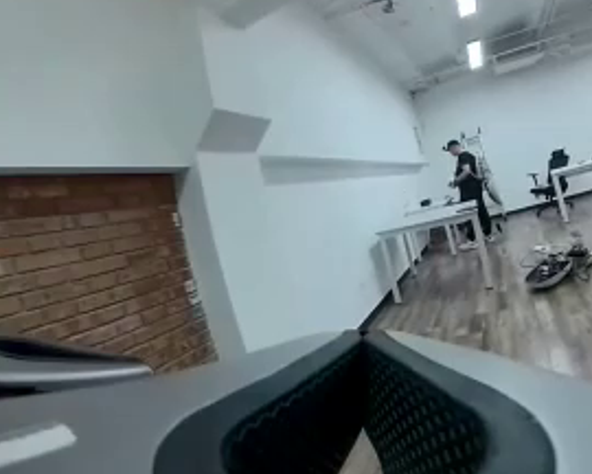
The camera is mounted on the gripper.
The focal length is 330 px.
Is point (402, 323) in front of point (514, 132), as seen from the camera? (yes/no)
Answer: Yes
Is point (152, 27) in front of point (514, 44), as seen from the camera? (yes/no)
Answer: Yes
Is point (82, 152) in front of point (316, 235), as seen from the camera? (yes/no)
Answer: Yes
What's the depth to point (577, 299), in m? A rough figure will do.
Answer: 1.8
Using depth, how far is point (514, 44) from point (82, 152), in m? A rough figure will do.
Answer: 6.3
